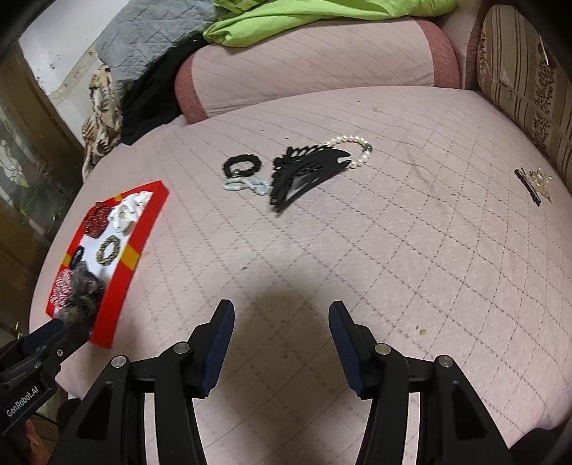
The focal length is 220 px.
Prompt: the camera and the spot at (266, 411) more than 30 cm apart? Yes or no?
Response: No.

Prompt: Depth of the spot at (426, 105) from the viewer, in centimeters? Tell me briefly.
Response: The z-distance from the camera to the spot at (426, 105) is 31.2 cm.

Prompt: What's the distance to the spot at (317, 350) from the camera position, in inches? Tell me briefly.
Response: In camera coordinates, the spot at (317, 350) has a depth of 5.9 in.

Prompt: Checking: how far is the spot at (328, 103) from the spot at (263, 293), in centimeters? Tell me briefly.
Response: The distance of the spot at (328, 103) from the spot at (263, 293) is about 37.5 cm.

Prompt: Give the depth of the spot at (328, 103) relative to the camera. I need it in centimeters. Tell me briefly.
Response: The camera is separated from the spot at (328, 103) by 38.2 cm.

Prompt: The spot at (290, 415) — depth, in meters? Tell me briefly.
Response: The distance from the camera to the spot at (290, 415) is 0.122 m.

